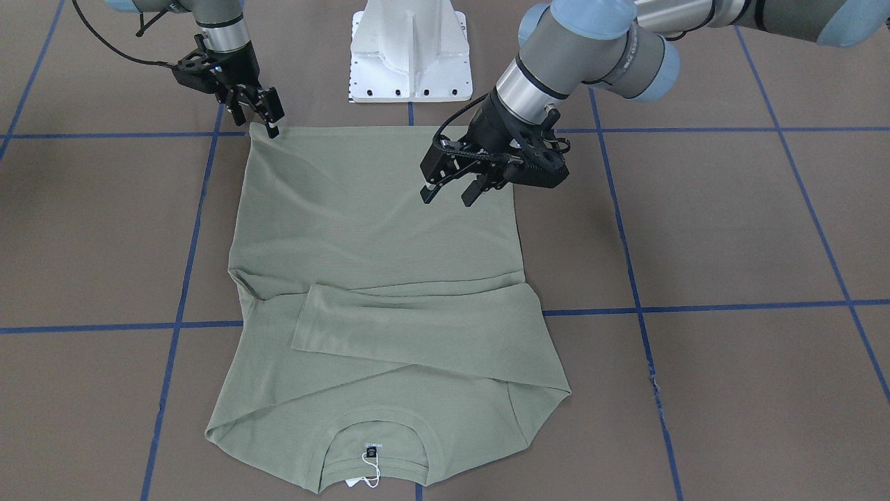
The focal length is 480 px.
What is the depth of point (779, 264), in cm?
90.6
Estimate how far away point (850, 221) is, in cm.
96.2
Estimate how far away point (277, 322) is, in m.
0.81
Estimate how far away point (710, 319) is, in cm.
85.3
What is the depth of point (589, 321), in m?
0.85
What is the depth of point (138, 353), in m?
0.79
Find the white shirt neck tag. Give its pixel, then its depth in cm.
(372, 483), 72.3 cm
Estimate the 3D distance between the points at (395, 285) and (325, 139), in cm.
35.4
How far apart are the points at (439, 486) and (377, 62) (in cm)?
85.0
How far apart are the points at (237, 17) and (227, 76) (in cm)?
9.8
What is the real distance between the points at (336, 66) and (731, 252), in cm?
90.4
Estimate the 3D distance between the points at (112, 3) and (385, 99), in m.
0.48
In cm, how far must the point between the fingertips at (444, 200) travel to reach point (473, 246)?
21.3
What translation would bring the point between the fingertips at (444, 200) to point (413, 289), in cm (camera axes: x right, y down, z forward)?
-5.6, 13.9, 15.5
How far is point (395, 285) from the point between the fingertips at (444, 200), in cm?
22.5
